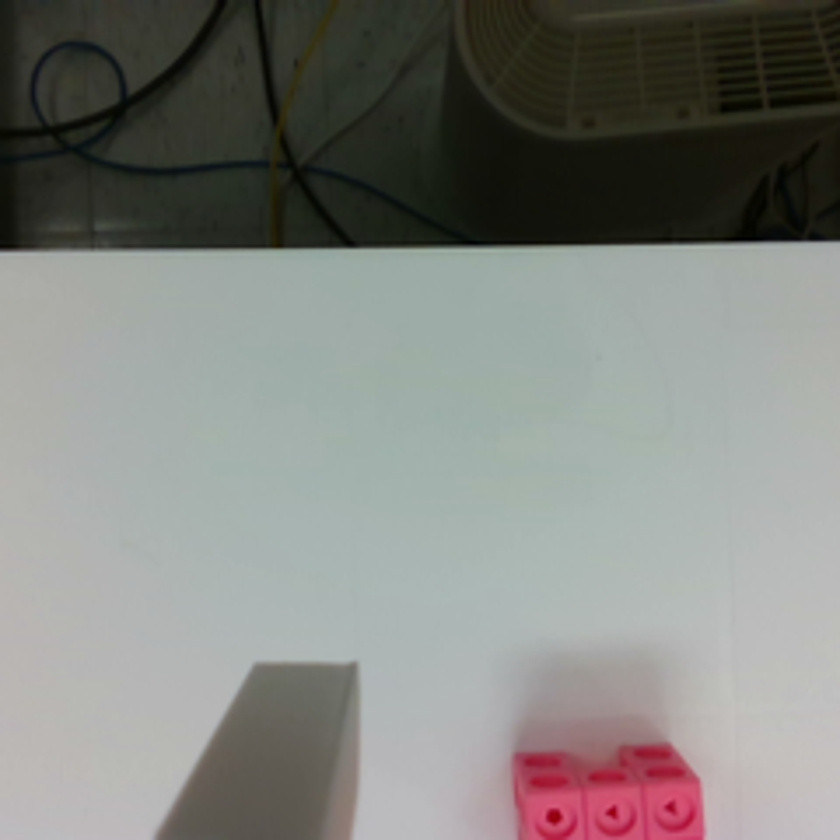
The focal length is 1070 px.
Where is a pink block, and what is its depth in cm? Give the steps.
Location: (547, 789)
Opposite edges: (515, 799), (578, 793)
Size in pixels = sqrt((578 - 515)**2 + (799 - 793)**2) = 63 px
Real size ~ 2.1 cm
Depth = focal length * real size / size in pixels = 1070 * 2.1 / 63 = 35.7 cm
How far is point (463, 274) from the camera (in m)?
0.395
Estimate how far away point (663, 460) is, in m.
0.396
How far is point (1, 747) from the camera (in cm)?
39.4
